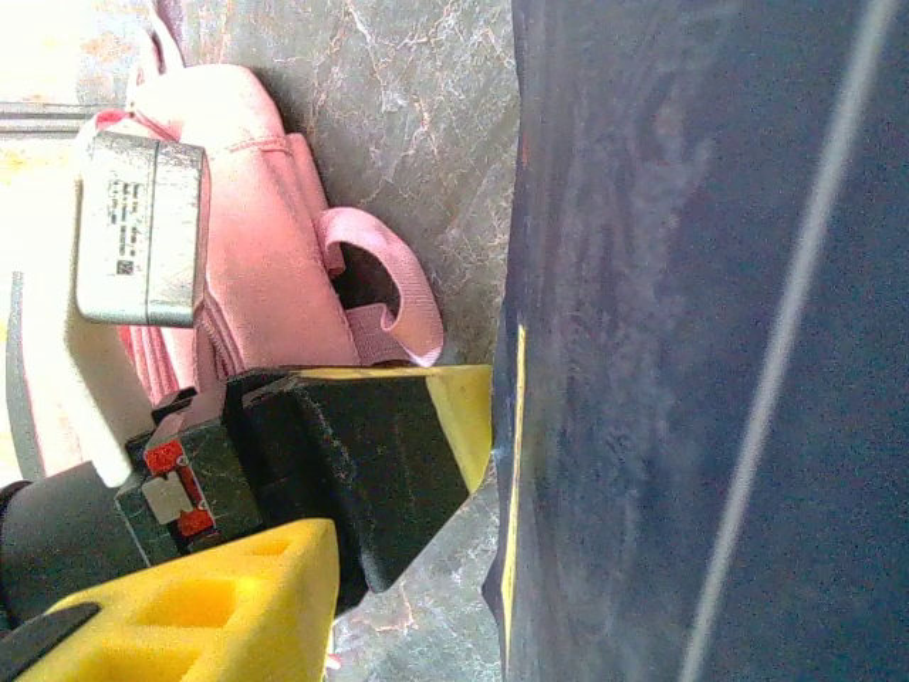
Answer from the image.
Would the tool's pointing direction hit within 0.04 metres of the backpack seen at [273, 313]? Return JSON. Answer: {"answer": false}
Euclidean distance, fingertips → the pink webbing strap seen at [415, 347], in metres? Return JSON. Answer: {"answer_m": 0.109}
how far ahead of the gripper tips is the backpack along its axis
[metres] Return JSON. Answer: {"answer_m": 0.117}
